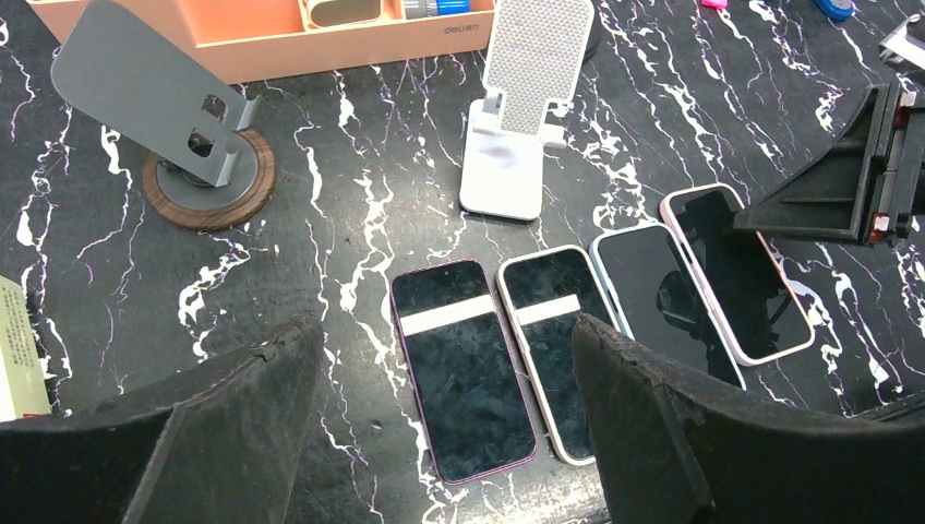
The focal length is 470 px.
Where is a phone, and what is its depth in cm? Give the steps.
Pixel: (454, 343)
Endpoints: (434, 266), (490, 473)
Size in the image = sqrt((490 - 434)^2 + (473 - 266)^2) = 214 px
Actual size: about 14.5 cm
Distance from the camera = focal length * actual size / size in the image = 470 * 14.5 / 214 = 31.8 cm
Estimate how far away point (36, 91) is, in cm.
36.0
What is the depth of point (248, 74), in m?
0.384
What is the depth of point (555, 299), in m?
0.349
